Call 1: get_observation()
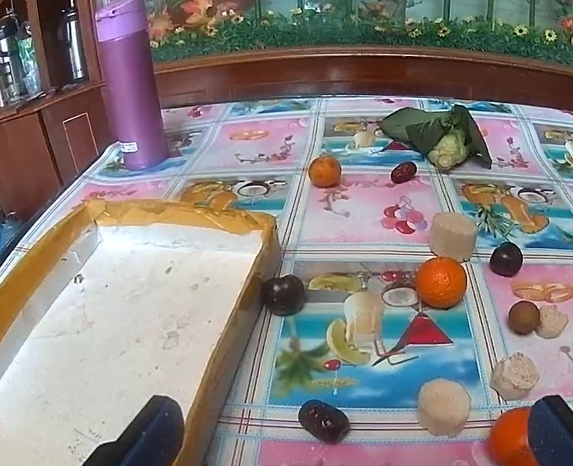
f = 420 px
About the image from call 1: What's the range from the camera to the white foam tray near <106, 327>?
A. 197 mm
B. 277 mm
B. 277 mm
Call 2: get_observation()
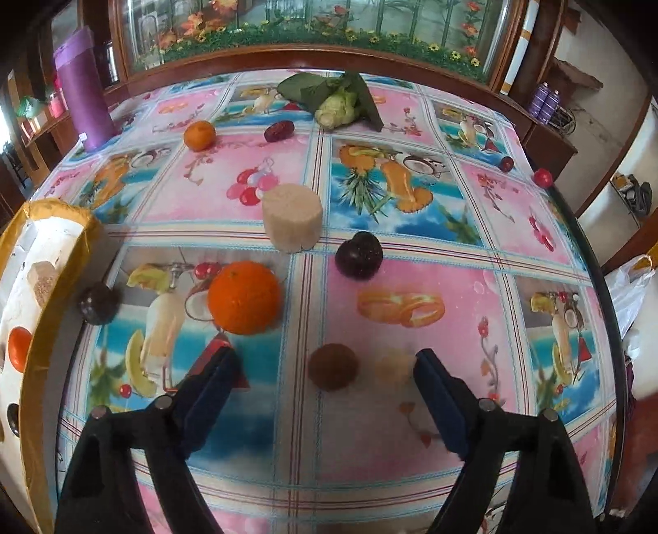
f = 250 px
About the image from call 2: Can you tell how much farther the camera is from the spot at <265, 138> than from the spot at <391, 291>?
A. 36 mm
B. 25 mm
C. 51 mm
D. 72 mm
D. 72 mm
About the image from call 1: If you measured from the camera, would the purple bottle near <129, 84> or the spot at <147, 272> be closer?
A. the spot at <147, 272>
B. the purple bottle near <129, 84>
A. the spot at <147, 272>
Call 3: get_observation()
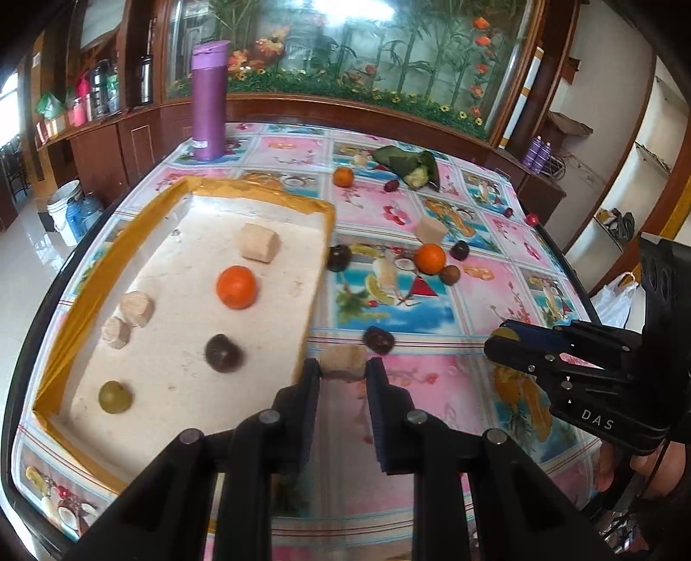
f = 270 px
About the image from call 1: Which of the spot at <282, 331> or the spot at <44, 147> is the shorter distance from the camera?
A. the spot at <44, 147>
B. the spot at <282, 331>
B. the spot at <282, 331>
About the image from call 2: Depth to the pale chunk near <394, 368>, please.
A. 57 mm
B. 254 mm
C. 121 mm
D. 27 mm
C. 121 mm
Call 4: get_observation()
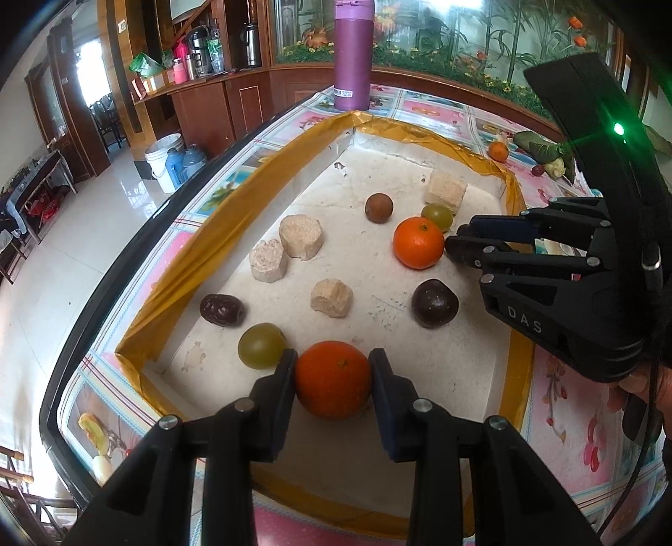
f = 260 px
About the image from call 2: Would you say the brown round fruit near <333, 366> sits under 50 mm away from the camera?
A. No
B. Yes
A. No
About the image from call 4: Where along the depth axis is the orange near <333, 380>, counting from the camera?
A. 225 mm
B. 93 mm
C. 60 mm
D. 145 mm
B. 93 mm
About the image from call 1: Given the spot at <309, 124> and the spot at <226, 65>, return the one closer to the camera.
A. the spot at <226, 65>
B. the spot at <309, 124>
B. the spot at <309, 124>
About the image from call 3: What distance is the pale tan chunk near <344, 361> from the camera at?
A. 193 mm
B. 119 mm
B. 119 mm
